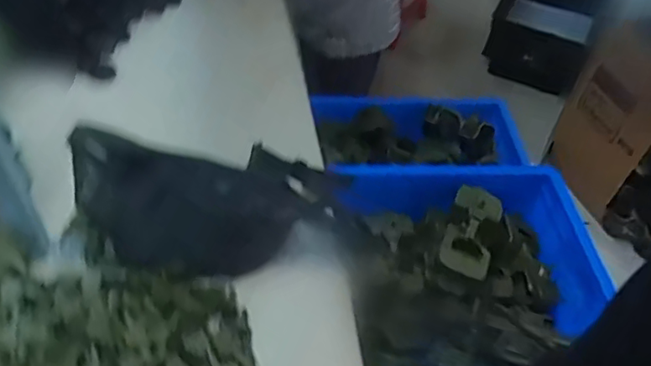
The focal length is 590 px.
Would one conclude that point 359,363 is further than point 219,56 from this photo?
No

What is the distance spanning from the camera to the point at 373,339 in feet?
2.827

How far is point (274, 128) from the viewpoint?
1067 mm

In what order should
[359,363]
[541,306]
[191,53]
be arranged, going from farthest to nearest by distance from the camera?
[191,53] > [541,306] > [359,363]

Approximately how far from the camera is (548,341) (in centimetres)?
80.3

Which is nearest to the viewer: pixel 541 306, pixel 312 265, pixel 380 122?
pixel 312 265

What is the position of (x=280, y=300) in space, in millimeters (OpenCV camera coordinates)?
(-52, 137, 690)

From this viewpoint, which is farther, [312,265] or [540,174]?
[540,174]

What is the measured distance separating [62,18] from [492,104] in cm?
90.5

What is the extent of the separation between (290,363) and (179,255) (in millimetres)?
176

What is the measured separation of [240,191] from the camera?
724mm

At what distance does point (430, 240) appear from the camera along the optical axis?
39.50 inches

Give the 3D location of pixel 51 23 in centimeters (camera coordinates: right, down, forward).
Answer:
(-45.7, -26.7, 98.8)

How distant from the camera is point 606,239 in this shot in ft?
5.367

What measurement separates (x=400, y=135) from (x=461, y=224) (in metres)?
0.432

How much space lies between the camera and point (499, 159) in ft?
4.489

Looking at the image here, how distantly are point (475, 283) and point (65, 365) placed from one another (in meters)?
0.595

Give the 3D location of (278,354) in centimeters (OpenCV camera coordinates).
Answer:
(-5.1, 18.7, 64.4)

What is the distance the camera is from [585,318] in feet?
2.990

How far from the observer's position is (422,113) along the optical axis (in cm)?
133.9

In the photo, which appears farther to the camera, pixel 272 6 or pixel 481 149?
pixel 481 149

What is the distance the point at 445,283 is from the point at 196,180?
16.56 inches

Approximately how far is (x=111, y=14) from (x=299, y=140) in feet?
1.277
